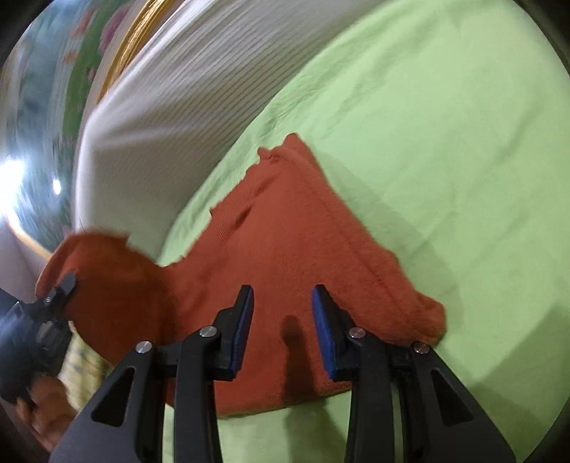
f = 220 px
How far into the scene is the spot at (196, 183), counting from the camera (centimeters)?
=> 39.6 cm
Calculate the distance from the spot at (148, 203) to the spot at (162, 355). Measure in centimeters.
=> 44.9 cm
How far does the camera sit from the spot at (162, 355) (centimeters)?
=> 6.3 cm
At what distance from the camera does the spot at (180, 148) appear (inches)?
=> 13.3 in
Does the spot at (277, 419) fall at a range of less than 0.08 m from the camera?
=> Nope
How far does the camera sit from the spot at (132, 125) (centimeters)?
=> 28.9 cm
